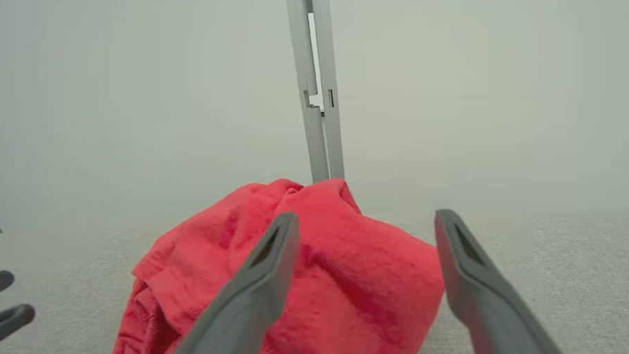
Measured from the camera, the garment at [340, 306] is 18.6 centimeters away.
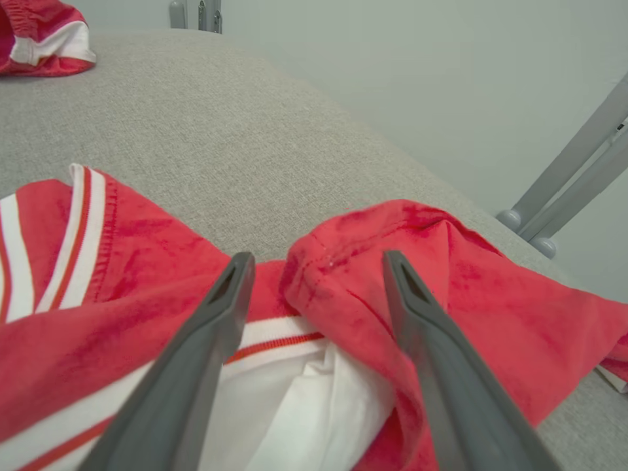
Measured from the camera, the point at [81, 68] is 29.1 centimeters away.
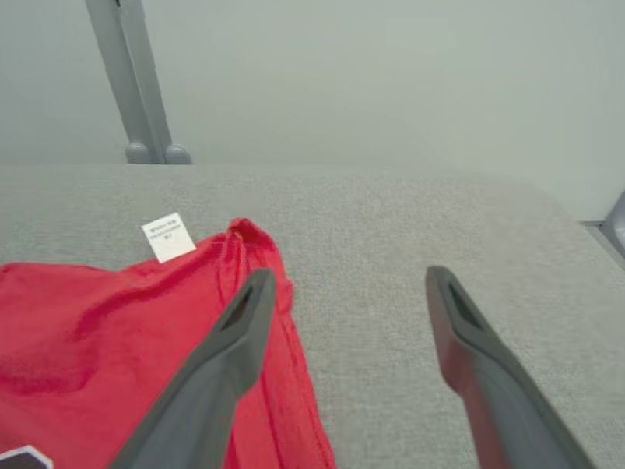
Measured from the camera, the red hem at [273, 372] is 20.9 centimeters away.
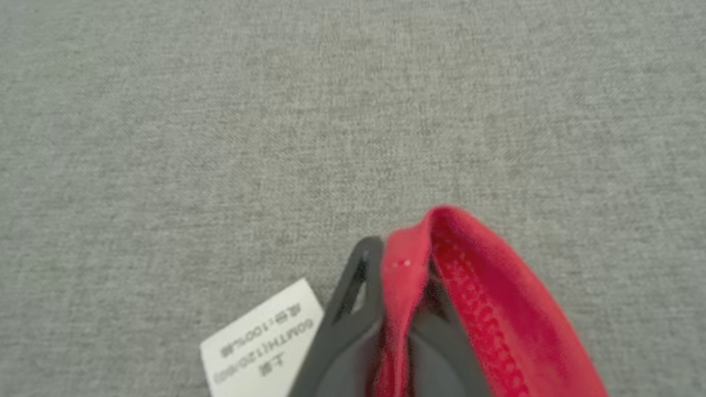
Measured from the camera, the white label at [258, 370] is 10.7 centimeters away.
